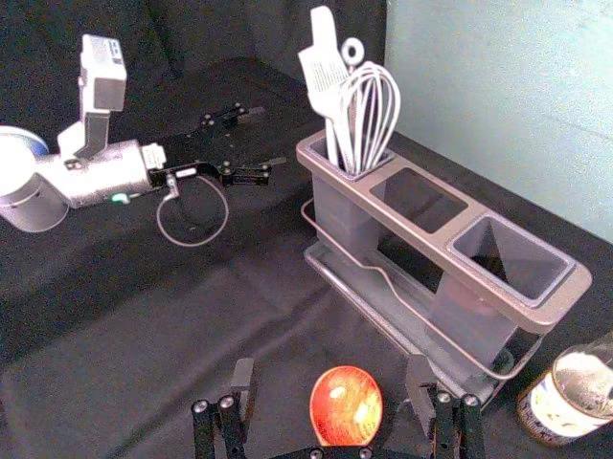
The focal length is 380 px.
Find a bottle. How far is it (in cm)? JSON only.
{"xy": [567, 404], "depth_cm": 25.7}
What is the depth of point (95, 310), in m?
0.42
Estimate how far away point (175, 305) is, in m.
0.42
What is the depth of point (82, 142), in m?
0.34
